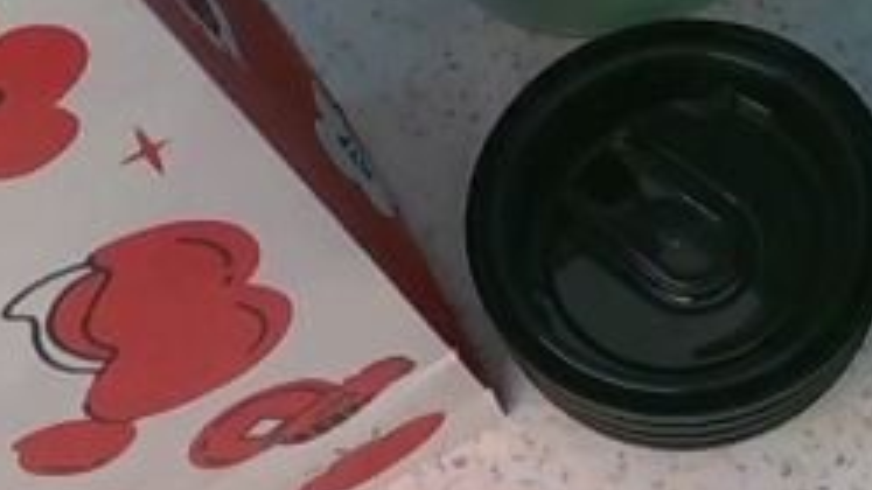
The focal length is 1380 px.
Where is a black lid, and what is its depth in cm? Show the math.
Location: (684, 194)
Opposite edges: (584, 422), (777, 37)
Apparent span = sqrt((777 - 584)^2 + (422 - 37)^2) = 431 px
Actual span ≈ 9.3 cm
Distance from the camera = focal length * actual span / apparent span = 1380 * 9.3 / 431 = 29.8 cm
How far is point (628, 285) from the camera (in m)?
0.306
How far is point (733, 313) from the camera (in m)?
0.299
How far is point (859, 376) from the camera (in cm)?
32.3
